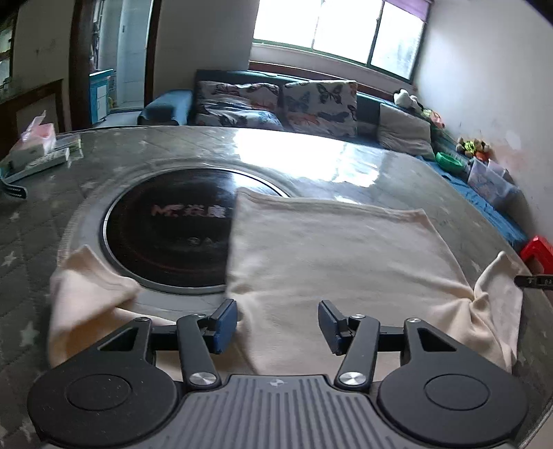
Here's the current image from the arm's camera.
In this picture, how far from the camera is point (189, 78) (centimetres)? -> 166.1 cm
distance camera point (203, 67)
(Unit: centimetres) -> 163.1 cm
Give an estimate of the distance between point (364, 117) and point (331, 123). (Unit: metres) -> 0.406 m
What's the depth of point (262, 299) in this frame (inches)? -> 8.0 in
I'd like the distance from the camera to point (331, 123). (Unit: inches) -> 72.4 in
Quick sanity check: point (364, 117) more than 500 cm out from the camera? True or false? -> false
